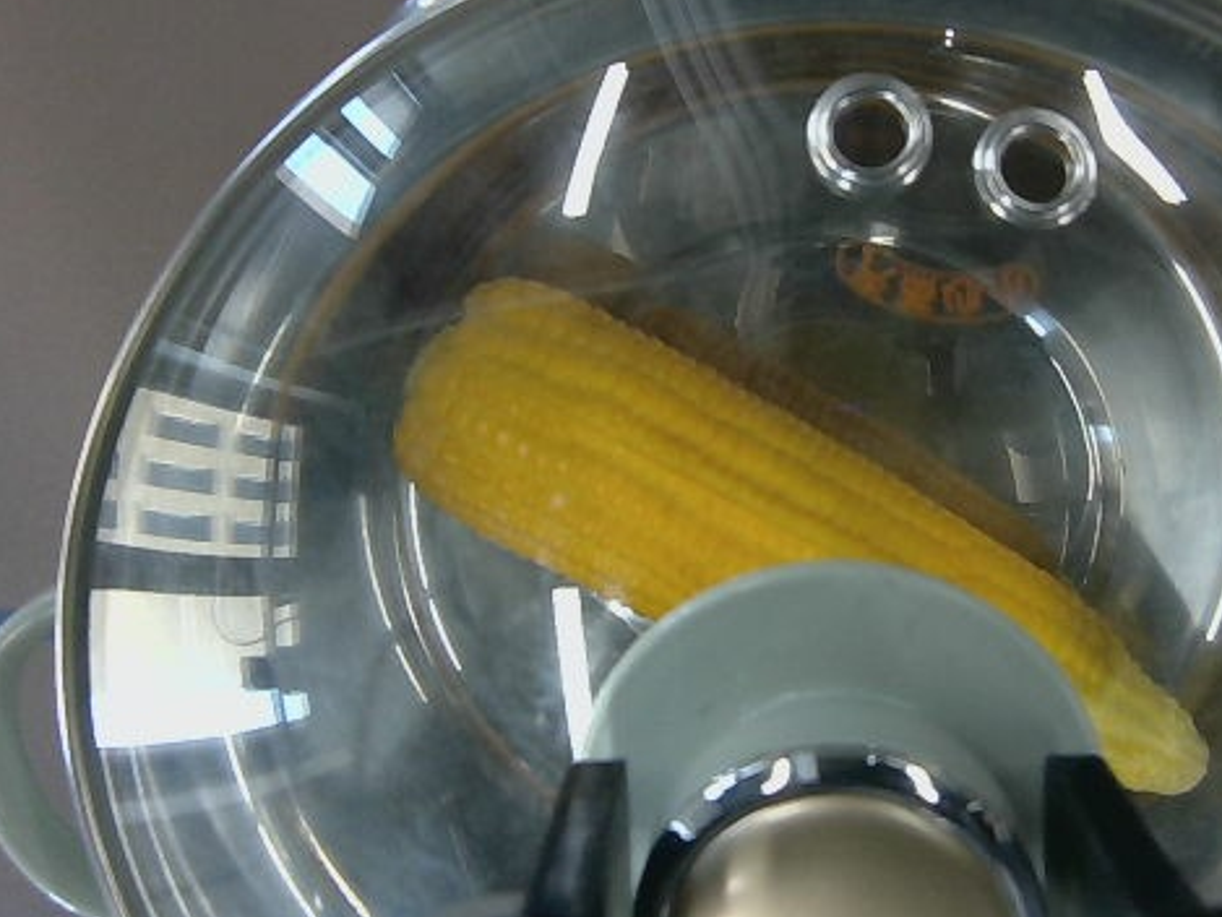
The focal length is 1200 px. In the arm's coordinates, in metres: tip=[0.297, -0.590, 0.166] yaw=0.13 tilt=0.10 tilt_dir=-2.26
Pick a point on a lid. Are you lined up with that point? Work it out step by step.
Lid: at (973, 134)
Spot straight below the gripper: (834, 819)
Offset right in the picture ≈ 0.024 m
Offset up in the picture ≈ 0.091 m
Picture right, in the arm's axes = (cos(yaw), sin(yaw)) = (cos(0.13), sin(0.13)) = (0.992, 0.130)
Picture up, in the arm's axes = (-sin(yaw), cos(yaw)) = (-0.130, 0.992)
Move = offset right × picture right + offset up × picture up = 0.024 × (0.992, 0.130) + 0.091 × (-0.130, 0.992) = (0.012, 0.093) m
Goal = tip + move = (0.297, -0.590) + (0.012, 0.093) = (0.309, -0.497) m
Distance to move = √(0.012² + 0.093²) = 0.094 m
Lined up (within 0.02 m)? 0.094 ≥ 0.02, so no
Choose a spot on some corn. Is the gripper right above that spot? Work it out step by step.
Corn: at (590, 446)
Spot straight below the gripper: (834, 819)
Offset right in the picture ≈ -0.046 m
Offset up in the picture ≈ 0.033 m
Picture right, in the arm's axes = (cos(yaw), sin(yaw)) = (cos(0.13), sin(0.13)) = (0.992, 0.130)
Picture up, in the arm's axes = (-sin(yaw), cos(yaw)) = (-0.130, 0.992)
Move = offset right × picture right + offset up × picture up = -0.046 × (0.992, 0.130) + 0.033 × (-0.130, 0.992) = (-0.050, 0.027) m
Goal = tip + move = (0.297, -0.590) + (-0.050, 0.027) = (0.247, -0.563) m
Distance to move = √((-0.050)² + 0.027²) = 0.057 m
Lined up (within 0.02 m)? 0.057 ≥ 0.02, so no
